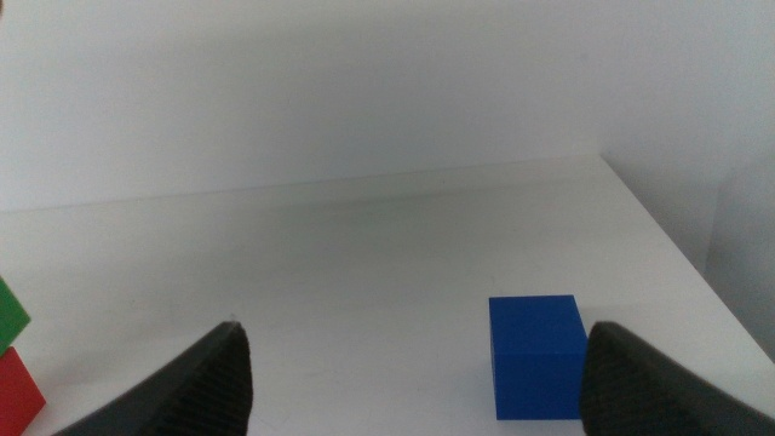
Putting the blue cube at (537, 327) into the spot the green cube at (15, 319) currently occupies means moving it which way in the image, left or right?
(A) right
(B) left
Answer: (B)
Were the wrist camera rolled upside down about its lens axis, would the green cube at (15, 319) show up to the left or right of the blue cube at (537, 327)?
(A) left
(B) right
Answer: (B)
